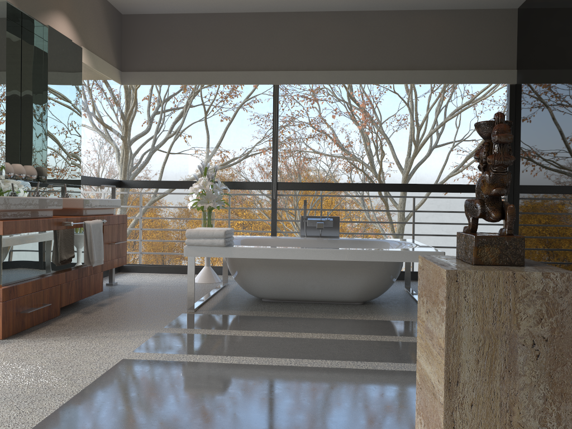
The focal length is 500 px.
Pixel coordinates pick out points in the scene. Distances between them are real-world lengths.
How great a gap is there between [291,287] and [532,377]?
3.00 metres

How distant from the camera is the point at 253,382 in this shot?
91.3 inches

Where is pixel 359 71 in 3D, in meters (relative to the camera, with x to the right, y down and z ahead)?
(0.82, -1.54, 5.52)

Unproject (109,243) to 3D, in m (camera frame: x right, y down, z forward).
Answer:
(-1.57, 0.30, 4.39)

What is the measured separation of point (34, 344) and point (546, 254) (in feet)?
14.0

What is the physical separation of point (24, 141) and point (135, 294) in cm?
162

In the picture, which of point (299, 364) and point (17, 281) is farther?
point (17, 281)

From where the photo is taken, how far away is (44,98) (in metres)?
4.18

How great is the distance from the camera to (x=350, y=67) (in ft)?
18.2

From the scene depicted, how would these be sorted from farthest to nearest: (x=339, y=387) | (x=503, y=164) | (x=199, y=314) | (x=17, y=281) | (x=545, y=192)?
(x=545, y=192)
(x=199, y=314)
(x=17, y=281)
(x=339, y=387)
(x=503, y=164)

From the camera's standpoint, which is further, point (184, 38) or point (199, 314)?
point (184, 38)

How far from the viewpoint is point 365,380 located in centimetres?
236

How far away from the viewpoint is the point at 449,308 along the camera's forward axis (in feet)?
3.63

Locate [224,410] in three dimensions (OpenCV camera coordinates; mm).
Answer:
(-249, 811, 2002)

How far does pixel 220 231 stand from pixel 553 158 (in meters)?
3.07

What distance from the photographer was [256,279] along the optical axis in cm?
404

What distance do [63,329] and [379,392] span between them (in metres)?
2.11

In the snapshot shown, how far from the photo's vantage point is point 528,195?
501 centimetres

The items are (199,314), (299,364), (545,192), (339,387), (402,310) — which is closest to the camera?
(339,387)

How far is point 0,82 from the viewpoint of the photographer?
11.7 feet

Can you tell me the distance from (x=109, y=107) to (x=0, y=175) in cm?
427

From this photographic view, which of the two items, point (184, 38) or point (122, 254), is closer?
point (122, 254)

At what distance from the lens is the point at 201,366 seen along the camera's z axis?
2536mm
